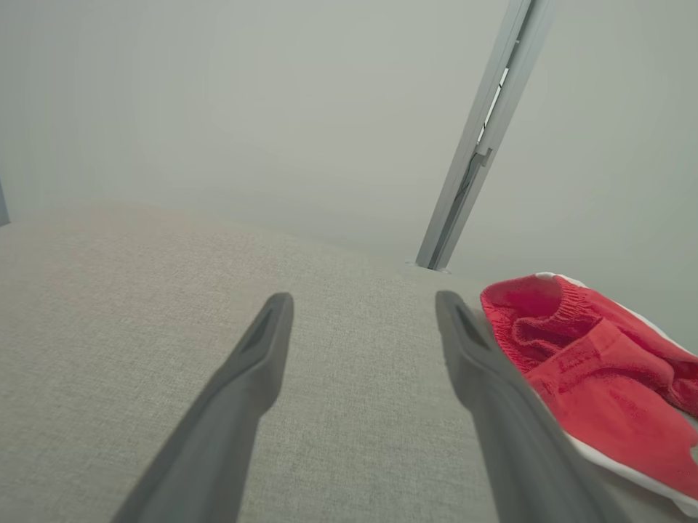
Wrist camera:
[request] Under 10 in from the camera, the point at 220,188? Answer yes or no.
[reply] no
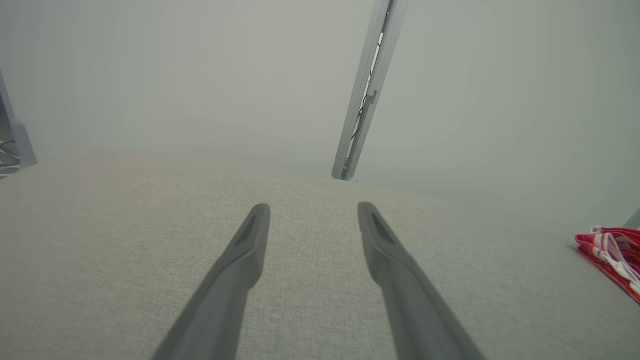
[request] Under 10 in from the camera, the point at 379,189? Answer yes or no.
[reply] no
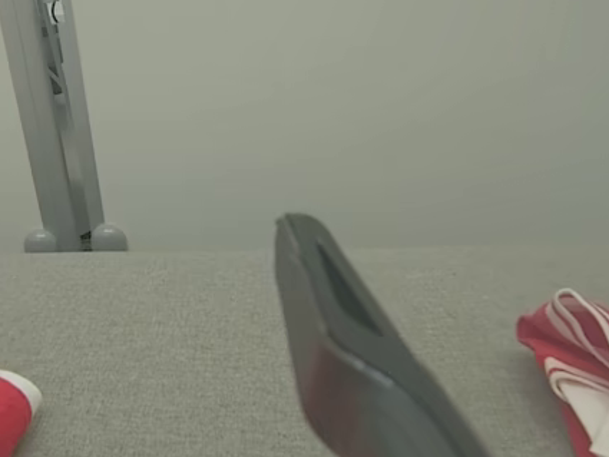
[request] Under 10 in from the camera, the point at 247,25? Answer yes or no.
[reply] no
